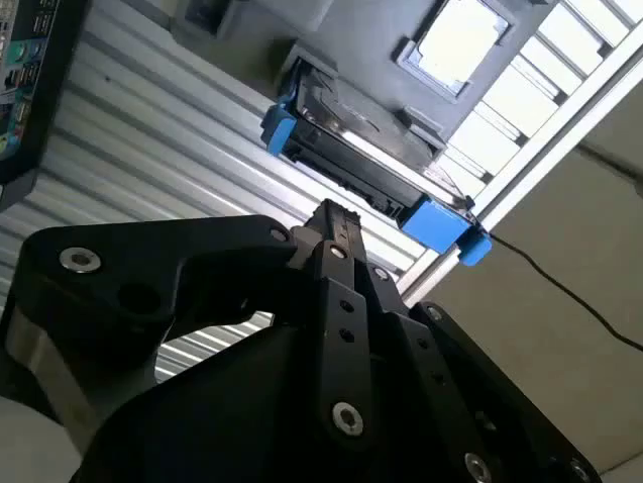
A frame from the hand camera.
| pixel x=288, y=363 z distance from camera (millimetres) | 81 |
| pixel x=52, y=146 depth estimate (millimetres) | 321 |
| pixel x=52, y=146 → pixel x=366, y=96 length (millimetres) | 255 |
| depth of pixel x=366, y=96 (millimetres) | 293 |
